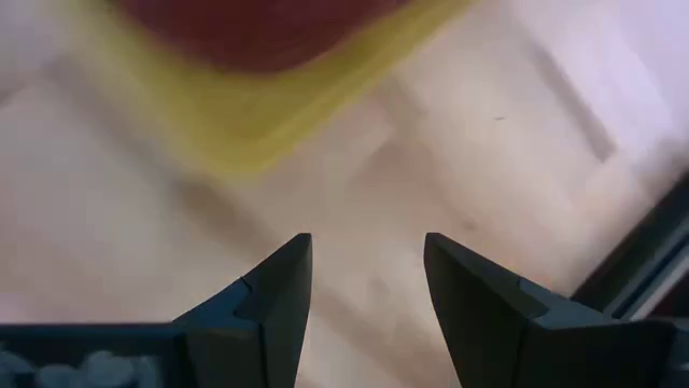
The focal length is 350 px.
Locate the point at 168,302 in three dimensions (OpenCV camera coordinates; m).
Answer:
(-0.088, 0.054, 0.175)

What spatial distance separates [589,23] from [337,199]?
0.571ft

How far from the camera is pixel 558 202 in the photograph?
0.207 meters

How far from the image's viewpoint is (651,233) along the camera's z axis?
8.63 inches

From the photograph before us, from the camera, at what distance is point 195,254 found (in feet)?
0.571

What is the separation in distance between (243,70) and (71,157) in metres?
0.088

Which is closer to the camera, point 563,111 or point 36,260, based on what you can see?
point 36,260

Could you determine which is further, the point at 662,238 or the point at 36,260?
the point at 662,238

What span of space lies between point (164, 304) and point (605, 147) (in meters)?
0.263

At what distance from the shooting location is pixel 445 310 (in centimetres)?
9.1

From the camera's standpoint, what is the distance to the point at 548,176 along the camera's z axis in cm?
20.4

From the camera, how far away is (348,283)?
191mm

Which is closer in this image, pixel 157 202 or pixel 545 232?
pixel 157 202

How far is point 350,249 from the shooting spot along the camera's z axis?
188 mm

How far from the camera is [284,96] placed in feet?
0.565

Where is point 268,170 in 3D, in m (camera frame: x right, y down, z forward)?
(-0.037, -0.012, 0.175)

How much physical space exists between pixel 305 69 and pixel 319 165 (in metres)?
0.048

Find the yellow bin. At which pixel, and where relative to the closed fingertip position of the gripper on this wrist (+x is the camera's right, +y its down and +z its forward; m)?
[258, 119], offset (-0.052, -0.055, 0.062)
